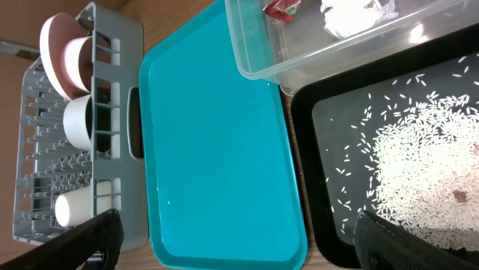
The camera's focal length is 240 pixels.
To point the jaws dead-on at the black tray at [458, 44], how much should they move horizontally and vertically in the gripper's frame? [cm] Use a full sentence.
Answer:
The lateral and vertical move bringing the gripper in line with the black tray at [458, 44] is 18.6cm right and 5.5cm up.
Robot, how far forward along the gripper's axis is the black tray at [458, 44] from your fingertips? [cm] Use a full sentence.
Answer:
Counting only the direction the gripper points, the black tray at [458, 44] is ahead of the jaw tips by 14.6cm.
